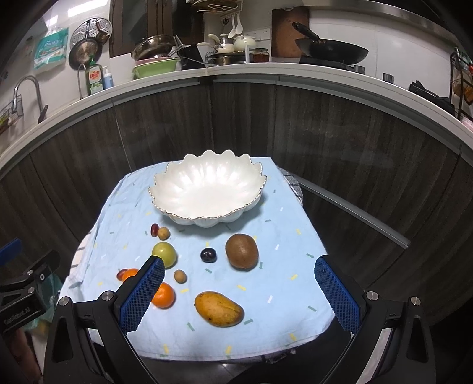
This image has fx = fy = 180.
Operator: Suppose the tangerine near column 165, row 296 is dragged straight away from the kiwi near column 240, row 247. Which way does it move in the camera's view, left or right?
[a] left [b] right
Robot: a
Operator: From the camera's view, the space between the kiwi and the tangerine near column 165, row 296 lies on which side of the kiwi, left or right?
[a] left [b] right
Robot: a
